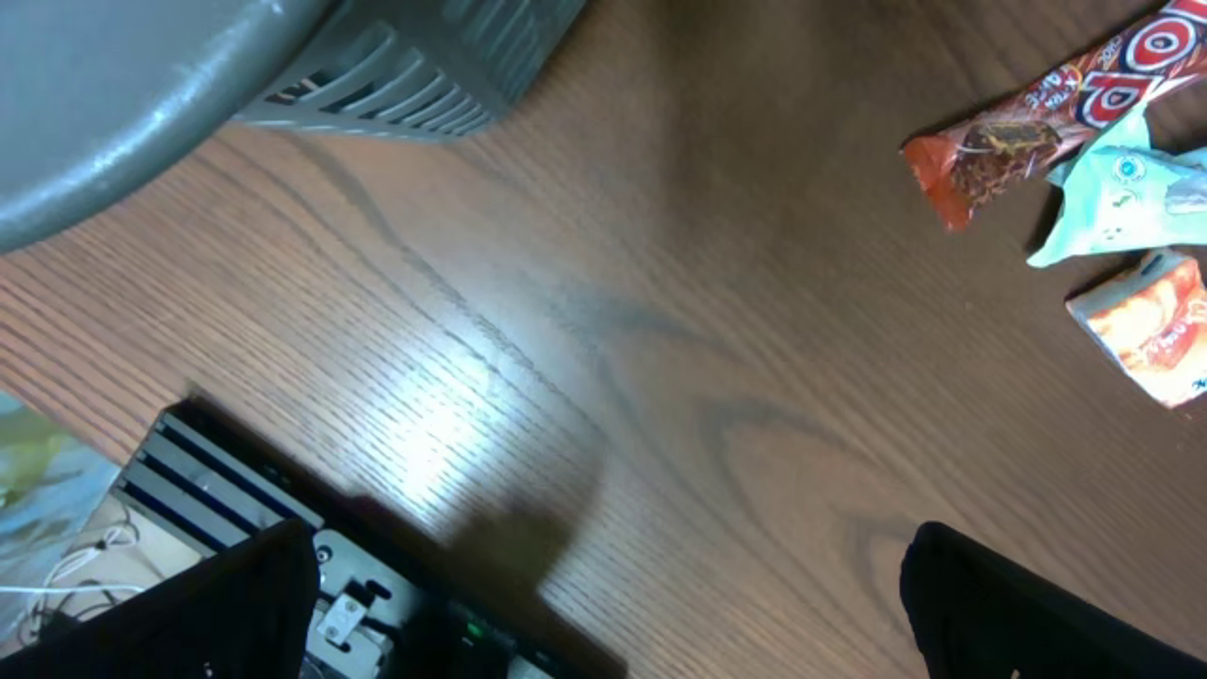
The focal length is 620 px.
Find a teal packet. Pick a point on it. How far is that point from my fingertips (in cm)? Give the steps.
Where the fingertips would meet: at (602, 557), depth ~ 9.5 cm
Teal packet: at (1134, 208), depth ~ 28.3 cm
Forward = object depth - fingertip depth = 28.3 - 9.5 = 18.8 cm
Right of the fingertips ~ 24.7 cm
Down from the fingertips ~ -9.5 cm
Total distance = sqrt(forward**2 + right**2 + down**2) = sqrt(18.8**2 + 24.7**2 + (-9.5)**2) = 32.5 cm
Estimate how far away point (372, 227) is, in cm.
32.6
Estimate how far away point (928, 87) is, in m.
0.312
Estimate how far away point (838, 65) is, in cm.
31.0
